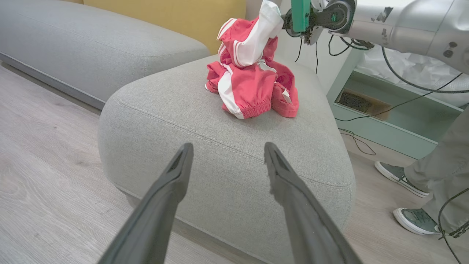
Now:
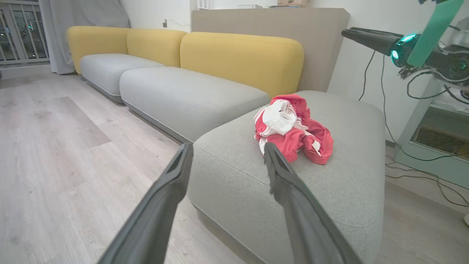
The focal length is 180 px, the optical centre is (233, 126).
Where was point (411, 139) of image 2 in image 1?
[335, 101]
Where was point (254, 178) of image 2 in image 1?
[214, 141]
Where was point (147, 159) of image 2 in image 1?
[37, 132]
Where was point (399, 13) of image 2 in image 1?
out of view
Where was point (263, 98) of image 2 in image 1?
[203, 50]
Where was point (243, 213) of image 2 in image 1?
[199, 190]
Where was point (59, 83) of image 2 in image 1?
out of view
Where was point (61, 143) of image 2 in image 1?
out of view
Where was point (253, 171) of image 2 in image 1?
[211, 131]
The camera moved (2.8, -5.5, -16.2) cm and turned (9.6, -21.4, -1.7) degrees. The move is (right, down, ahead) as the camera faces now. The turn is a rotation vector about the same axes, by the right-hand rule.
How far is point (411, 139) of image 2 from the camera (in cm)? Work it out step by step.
Match in image 1: (335, 101)
Lens distortion: too large to triangulate
Estimated depth ~ 113.0 cm
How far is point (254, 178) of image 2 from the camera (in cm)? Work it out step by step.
Match in image 1: (214, 141)
Lens distortion: small
Without the rotation = (214, 141) rotated by (-9.6, 21.4, 1.7) degrees = (282, 174)
Shift in x = 282 - 254 = 28 px
Pixels from centre = 282 - 233 = 49 px
Depth = (focal length * move right - pixels from centre * move ahead) / shift = (180 * 2.8 - 49 * (-16.2)) / 28 = (504 - (-793.8)) / 28 = 1297.8 / 28 = 46.4 cm
